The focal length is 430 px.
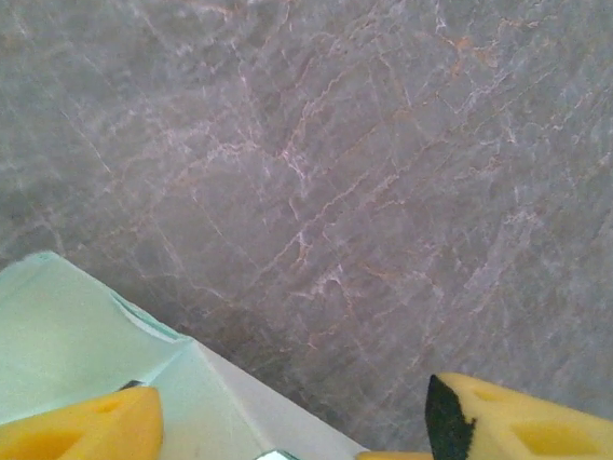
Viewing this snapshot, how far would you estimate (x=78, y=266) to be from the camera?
17.4 cm

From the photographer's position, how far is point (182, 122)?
0.194m

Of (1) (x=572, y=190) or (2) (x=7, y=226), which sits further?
(1) (x=572, y=190)

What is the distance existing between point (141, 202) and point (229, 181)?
43 mm

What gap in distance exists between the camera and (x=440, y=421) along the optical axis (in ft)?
0.272

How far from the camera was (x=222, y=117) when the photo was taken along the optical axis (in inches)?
8.04

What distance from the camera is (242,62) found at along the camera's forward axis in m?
0.208

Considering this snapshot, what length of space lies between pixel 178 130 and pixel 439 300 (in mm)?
201

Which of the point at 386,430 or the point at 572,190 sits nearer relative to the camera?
the point at 386,430

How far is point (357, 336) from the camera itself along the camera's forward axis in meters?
0.255

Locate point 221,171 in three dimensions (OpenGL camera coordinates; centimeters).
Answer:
(-4.1, 2.9, -20.5)

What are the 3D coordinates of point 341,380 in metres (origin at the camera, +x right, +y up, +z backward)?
(0.021, -0.089, -0.250)

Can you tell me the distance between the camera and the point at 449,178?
28.8cm

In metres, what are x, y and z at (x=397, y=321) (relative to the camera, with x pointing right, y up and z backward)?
(0.058, -0.058, -0.271)

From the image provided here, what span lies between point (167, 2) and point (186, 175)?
3.04 inches

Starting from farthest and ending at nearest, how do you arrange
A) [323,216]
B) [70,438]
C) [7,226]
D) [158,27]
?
[323,216]
[158,27]
[7,226]
[70,438]

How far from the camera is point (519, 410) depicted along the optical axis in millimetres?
71

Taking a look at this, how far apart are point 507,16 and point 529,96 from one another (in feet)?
0.197

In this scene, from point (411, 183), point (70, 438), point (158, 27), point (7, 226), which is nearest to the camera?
point (70, 438)

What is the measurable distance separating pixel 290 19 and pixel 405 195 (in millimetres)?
122

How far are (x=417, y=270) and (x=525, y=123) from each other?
0.151m

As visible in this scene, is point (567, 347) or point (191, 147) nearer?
point (191, 147)

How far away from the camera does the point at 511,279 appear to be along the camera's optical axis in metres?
0.330
